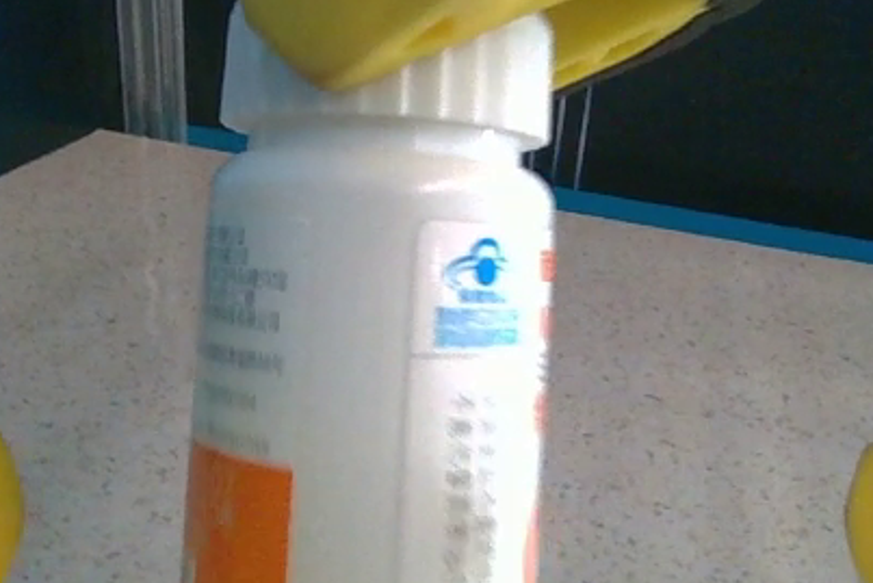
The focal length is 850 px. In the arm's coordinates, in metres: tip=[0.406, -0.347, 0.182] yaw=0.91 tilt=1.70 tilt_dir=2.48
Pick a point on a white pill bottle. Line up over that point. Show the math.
White pill bottle: pixel (378, 397)
Where the gripper would land: (429, 486)
Offset right in the image ≈ -0.006 m
Offset up in the image ≈ 0.000 m
Image right, in the arm's axes = (cos(yaw), sin(yaw)) = (cos(0.91), sin(0.91)) = (0.614, 0.790)
Image up, in the arm's axes = (-sin(yaw), cos(yaw)) = (-0.790, 0.614)
Move = offset right · image right + offset up · image up = -0.006 · (0.614, 0.790) + 0.000 · (-0.790, 0.614) = (-0.004, -0.005) m
Target = tip + move = (0.406, -0.347) + (-0.004, -0.005) = (0.402, -0.352) m
Length of the move = √((-0.004)² + (-0.005)²) = 0.006 m
Lined up before the move (within 0.02 m)? 0.006 < 0.02, so yes
